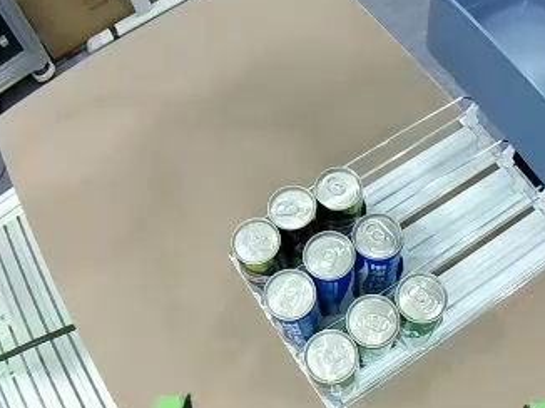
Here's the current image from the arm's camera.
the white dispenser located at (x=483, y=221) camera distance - 28.5 inches
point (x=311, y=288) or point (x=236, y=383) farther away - point (x=236, y=383)
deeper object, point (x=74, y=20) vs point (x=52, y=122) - point (x=74, y=20)
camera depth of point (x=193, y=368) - 27.7 inches
